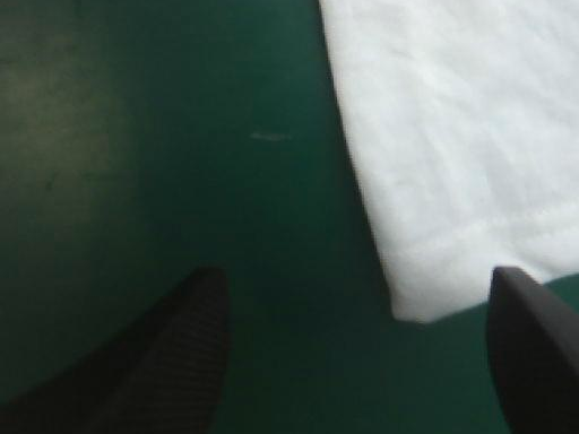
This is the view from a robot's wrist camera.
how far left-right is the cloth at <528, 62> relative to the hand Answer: Best guess: 3.9 cm right.
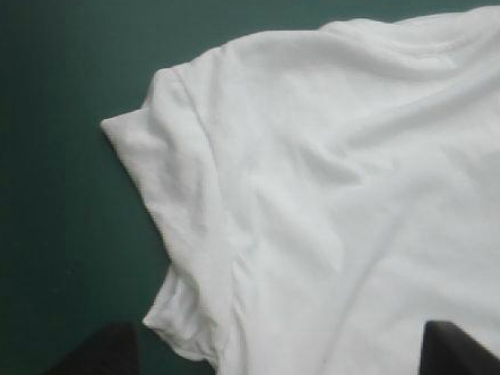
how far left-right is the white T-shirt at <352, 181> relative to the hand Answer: Best guess: 5.3 cm right.
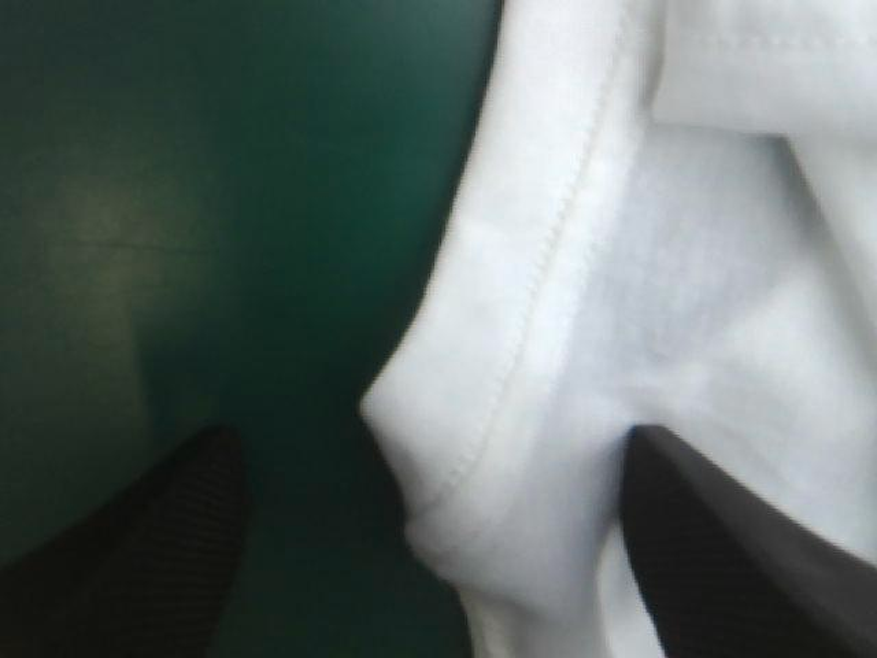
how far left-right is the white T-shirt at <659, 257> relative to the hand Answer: Best guess: 3.6 cm right.
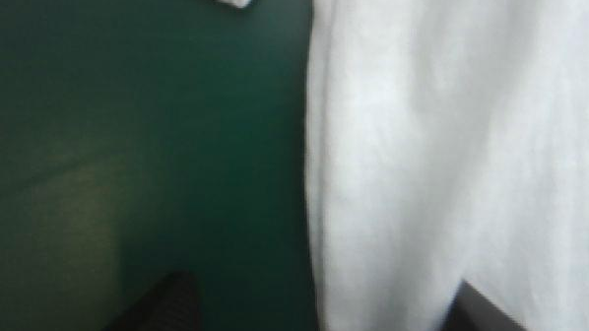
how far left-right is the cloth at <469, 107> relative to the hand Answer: Best guess: 3.6 cm right.
